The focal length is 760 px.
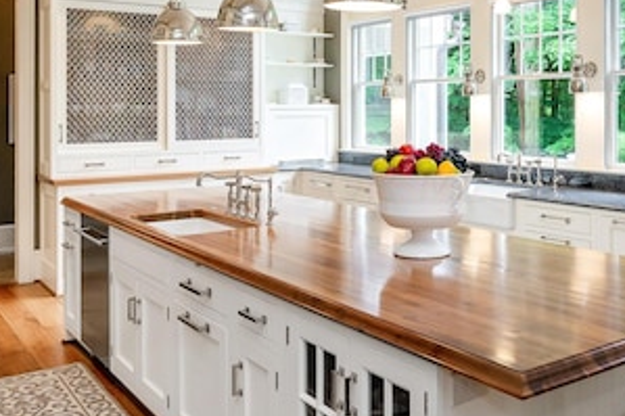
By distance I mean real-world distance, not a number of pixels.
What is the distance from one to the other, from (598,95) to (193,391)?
3292mm

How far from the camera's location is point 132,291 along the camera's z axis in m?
3.57

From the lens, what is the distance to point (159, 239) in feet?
10.1

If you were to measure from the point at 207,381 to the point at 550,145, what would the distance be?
346 centimetres

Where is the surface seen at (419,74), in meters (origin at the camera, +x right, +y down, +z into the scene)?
(0.93, -1.16, 6.46)

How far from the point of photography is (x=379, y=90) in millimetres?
6932

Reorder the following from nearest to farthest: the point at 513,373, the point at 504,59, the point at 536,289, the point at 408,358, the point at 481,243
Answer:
the point at 513,373 → the point at 408,358 → the point at 536,289 → the point at 481,243 → the point at 504,59

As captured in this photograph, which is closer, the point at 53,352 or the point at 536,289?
the point at 536,289

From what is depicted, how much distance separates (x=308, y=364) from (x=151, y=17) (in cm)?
474

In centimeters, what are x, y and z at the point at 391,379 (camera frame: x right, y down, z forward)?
(19, 40, 176)

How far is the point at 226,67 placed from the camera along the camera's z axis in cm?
657

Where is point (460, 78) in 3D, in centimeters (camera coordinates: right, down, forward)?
(120, -105, 600)

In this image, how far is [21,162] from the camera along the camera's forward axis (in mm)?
6355

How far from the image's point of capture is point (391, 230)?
10.2 feet

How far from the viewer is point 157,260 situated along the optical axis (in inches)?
127

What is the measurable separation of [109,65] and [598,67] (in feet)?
12.1

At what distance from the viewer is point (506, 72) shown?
560 centimetres

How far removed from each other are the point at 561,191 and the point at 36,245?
166 inches

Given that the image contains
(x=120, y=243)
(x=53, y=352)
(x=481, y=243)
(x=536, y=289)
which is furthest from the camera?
(x=53, y=352)

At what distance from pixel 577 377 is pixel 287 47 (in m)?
6.26

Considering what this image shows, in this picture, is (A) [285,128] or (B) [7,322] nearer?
(B) [7,322]

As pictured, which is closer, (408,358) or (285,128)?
(408,358)

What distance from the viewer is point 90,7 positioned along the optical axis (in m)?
5.91
